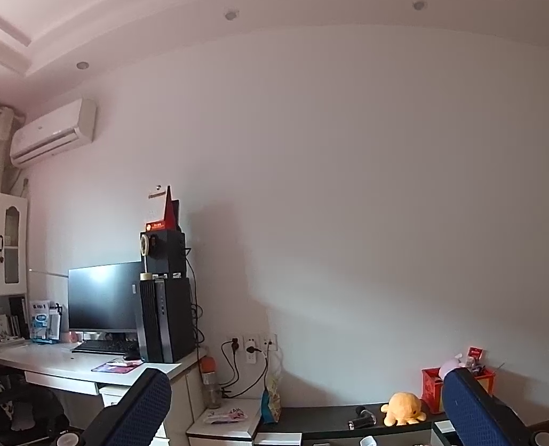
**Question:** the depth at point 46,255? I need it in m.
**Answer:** 1.83

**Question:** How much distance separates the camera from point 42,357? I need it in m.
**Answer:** 1.29

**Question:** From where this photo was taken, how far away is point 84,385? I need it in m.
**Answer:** 1.06

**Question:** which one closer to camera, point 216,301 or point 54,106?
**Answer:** point 216,301

